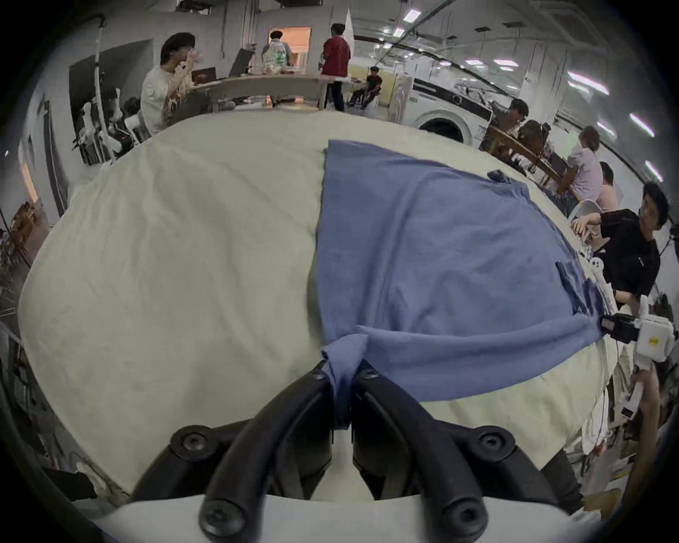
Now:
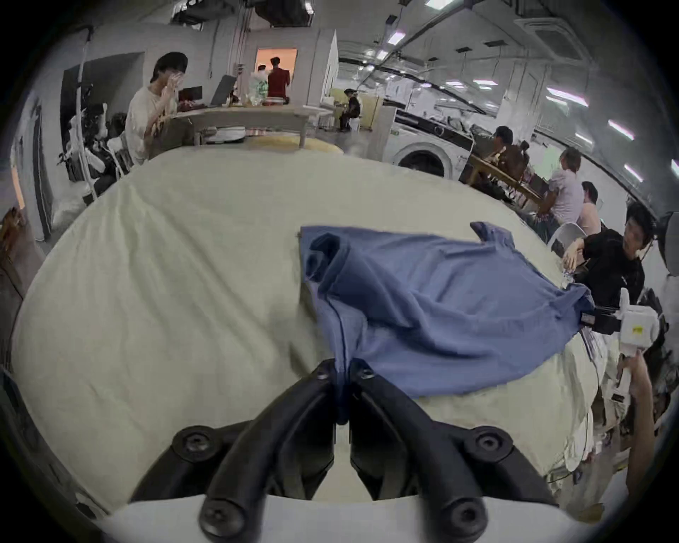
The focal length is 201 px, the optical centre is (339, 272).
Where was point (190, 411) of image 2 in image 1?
[190, 291]
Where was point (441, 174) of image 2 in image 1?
[460, 141]
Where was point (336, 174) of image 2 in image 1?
[356, 126]
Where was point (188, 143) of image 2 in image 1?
[206, 112]
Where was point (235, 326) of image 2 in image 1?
[254, 215]
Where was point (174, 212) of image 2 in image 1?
[199, 151]
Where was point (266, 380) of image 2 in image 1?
[280, 256]
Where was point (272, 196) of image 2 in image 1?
[295, 137]
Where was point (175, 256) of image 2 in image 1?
[200, 175]
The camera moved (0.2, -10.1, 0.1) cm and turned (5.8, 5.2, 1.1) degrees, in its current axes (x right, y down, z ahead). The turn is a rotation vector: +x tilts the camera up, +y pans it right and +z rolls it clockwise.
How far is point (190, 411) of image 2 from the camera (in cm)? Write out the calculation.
In image 1: (190, 291)
Lens distortion: too large to triangulate
Depth ~ 12.7 cm
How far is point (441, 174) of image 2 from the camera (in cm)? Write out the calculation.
In image 1: (460, 141)
Lens distortion: too large to triangulate
Depth ~ 117.6 cm
